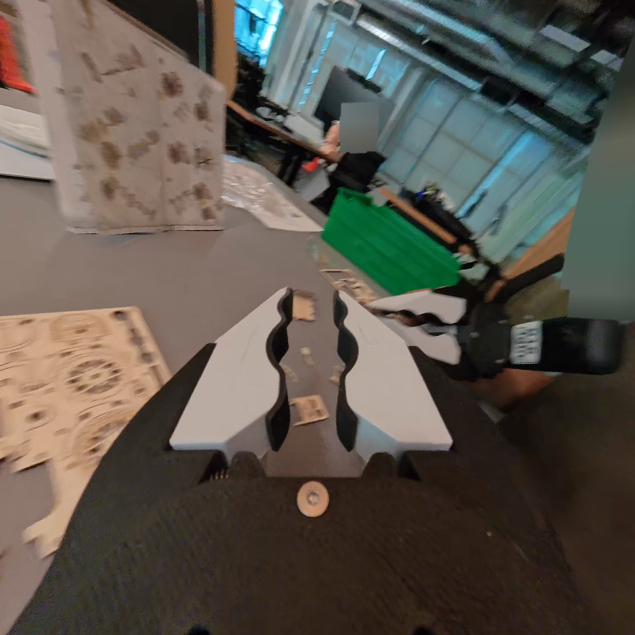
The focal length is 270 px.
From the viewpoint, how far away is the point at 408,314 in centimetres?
23.9

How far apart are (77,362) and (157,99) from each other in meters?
0.257

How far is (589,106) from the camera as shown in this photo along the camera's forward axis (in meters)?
3.582

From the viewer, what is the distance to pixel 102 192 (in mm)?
227

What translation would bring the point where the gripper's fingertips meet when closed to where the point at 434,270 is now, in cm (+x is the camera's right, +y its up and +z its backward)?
(20.8, 7.0, -32.4)

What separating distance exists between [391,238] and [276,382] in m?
0.473

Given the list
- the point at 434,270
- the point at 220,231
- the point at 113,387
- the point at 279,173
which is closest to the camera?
the point at 113,387

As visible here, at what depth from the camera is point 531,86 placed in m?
3.824

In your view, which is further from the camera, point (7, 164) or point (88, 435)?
point (7, 164)

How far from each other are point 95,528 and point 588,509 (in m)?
0.306

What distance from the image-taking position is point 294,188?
3.482 meters

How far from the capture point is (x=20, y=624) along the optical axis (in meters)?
0.040

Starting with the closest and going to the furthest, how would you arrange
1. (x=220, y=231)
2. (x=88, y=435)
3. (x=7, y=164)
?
(x=88, y=435), (x=7, y=164), (x=220, y=231)

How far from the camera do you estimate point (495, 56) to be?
12.400ft

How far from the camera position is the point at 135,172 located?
25.3 cm

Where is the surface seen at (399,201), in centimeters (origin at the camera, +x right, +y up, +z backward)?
(49.1, 70.0, -160.3)

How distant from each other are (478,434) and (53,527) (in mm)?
165

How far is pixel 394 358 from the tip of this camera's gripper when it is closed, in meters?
0.074

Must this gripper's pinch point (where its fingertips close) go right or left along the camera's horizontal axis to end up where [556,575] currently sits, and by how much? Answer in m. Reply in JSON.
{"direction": "right", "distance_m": 0.040}

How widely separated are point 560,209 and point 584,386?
20.126 feet

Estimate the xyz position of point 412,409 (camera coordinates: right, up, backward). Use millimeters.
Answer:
(26, -25, -72)

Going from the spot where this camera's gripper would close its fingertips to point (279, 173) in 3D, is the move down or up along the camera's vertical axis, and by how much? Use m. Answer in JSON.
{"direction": "up", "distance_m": 1.636}

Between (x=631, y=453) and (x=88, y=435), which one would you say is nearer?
(x=88, y=435)

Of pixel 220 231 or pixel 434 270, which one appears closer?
pixel 220 231

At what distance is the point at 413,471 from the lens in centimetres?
6.1

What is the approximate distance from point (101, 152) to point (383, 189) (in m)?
1.663

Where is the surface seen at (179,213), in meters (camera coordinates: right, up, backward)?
(-0.162, 0.122, -0.312)
